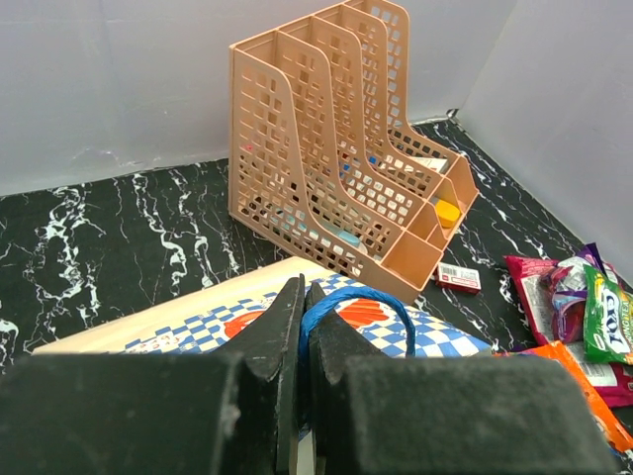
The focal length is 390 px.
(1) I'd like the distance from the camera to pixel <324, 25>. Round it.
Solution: 52 centimetres
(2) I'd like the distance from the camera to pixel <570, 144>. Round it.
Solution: 75 centimetres
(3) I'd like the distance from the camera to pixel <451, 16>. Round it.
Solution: 76 centimetres
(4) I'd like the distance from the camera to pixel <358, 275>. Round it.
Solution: 54 centimetres
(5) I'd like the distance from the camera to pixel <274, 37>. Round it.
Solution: 48 centimetres
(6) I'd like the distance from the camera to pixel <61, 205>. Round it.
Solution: 59 centimetres
